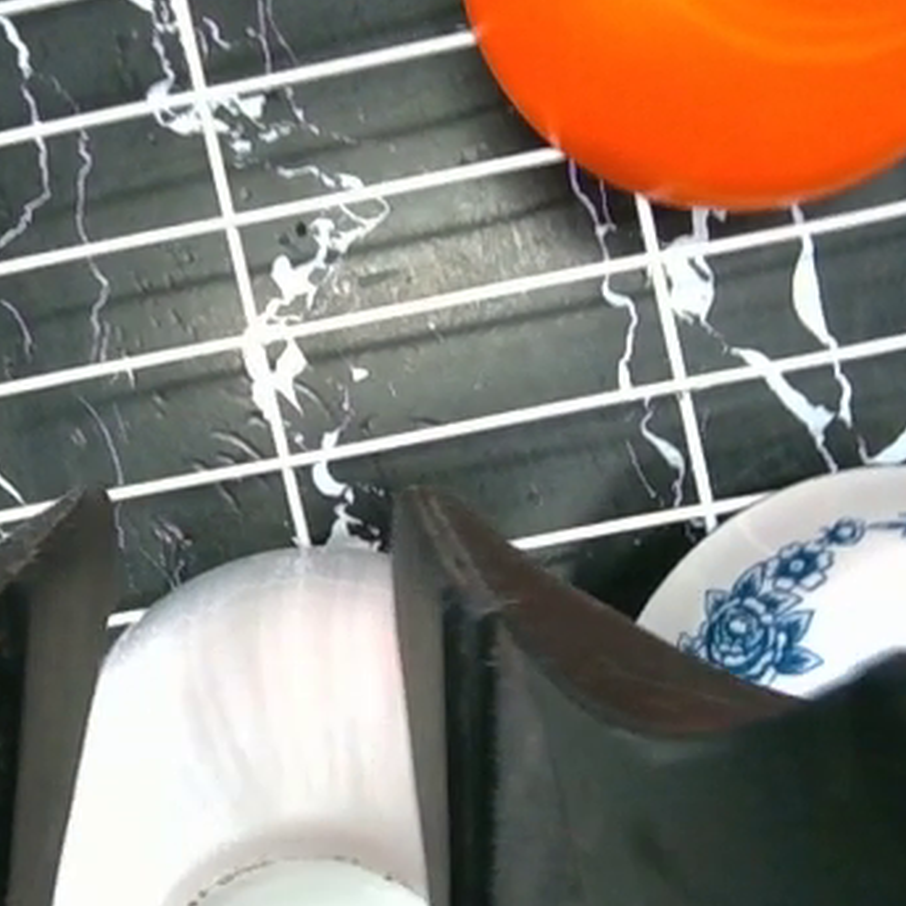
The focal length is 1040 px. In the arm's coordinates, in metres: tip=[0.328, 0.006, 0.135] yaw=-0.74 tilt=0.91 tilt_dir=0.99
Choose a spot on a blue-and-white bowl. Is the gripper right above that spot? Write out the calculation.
Blue-and-white bowl: at (862, 564)
Going straight down, the gripper lands at: (355, 460)
Error right in the image: about 0.092 m
Error up in the image: about -0.011 m
Image right, in the arm's axes = (cos(yaw), sin(yaw)) = (cos(-0.74), sin(-0.74)) = (0.738, -0.674)
Image up, in the arm's axes = (-sin(yaw), cos(yaw)) = (0.674, 0.738)
Move = error right * image right + error up * image up = 0.092 * (0.738, -0.674) + (-0.011) * (0.674, 0.738) = (0.060, -0.070) m
Target = tip + move = (0.328, 0.006) + (0.060, -0.070) = (0.388, -0.064) m
Distance to move = sqrt(0.060^2 + (-0.070)^2) = 0.092 m
Lined up (within 0.02 m)? 0.092 >= 0.02, so no
